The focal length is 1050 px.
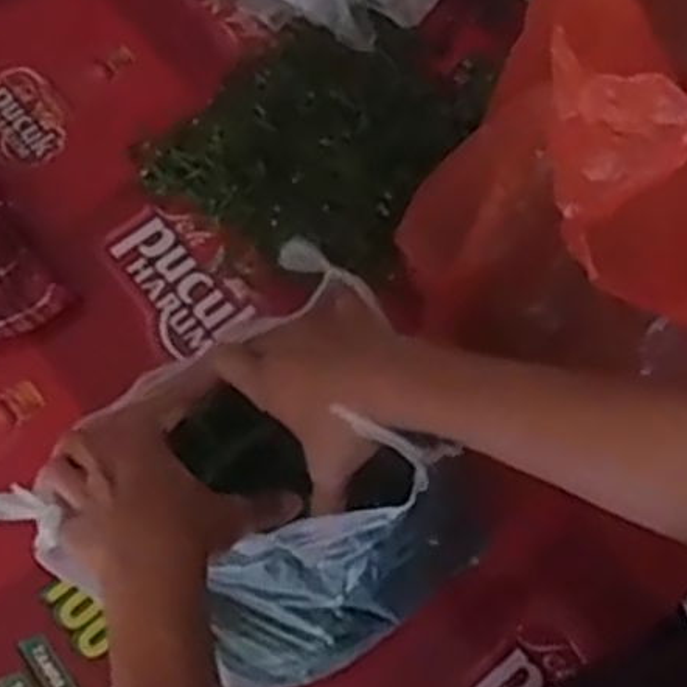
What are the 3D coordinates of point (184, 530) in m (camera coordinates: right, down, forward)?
(-0.083, 0.097, 0.560)

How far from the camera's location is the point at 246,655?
2.124ft

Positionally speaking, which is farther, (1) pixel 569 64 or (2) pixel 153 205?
(2) pixel 153 205

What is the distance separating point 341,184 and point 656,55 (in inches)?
14.81

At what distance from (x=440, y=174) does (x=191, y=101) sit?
28.9cm

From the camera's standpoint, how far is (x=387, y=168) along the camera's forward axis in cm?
85.0

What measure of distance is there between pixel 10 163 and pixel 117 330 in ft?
0.633

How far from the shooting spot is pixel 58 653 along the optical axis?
2.442ft

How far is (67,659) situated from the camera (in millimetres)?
743

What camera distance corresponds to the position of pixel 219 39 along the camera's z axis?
0.942 m

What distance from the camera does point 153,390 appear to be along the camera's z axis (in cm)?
65.8

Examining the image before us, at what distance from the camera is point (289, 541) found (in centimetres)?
62.5

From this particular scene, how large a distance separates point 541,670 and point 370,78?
0.495 metres

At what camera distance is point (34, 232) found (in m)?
0.846

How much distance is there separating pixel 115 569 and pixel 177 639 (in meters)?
0.054

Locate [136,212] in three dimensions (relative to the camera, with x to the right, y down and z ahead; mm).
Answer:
(-175, -111, 881)

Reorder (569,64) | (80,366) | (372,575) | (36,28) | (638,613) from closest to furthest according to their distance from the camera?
(569,64) < (372,575) < (638,613) < (80,366) < (36,28)

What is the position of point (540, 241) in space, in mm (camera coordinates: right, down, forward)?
(120, -63, 638)

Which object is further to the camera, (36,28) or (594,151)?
(36,28)

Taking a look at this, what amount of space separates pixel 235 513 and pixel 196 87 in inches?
18.83

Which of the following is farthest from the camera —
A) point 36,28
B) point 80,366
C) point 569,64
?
point 36,28

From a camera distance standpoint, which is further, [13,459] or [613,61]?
[13,459]

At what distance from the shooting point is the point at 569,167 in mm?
513
